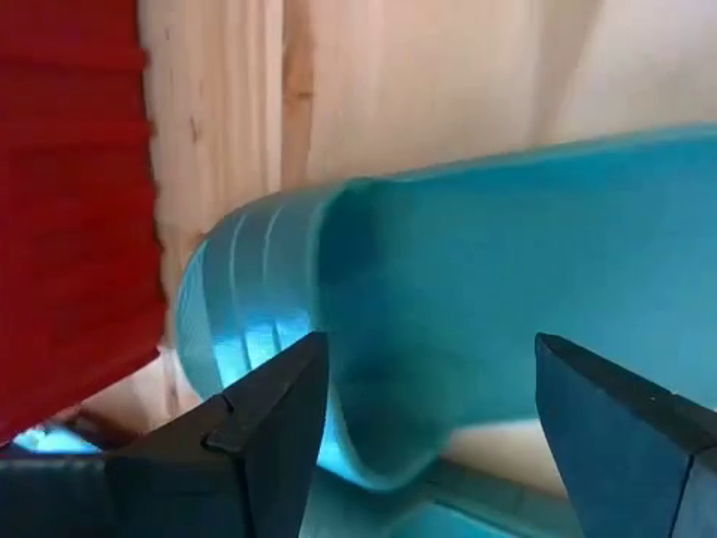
Query: Is the point at column 87, row 121 or the point at column 377, row 82 the nearer one?
Result: The point at column 377, row 82.
Query: Any idea how far the point at column 377, row 82 is from the point at column 205, row 99? Answer in millimeters.
Result: Roughly 86 mm.
Query: depth of the point at column 692, row 262
Answer in millimeters.
Result: Roughly 146 mm.
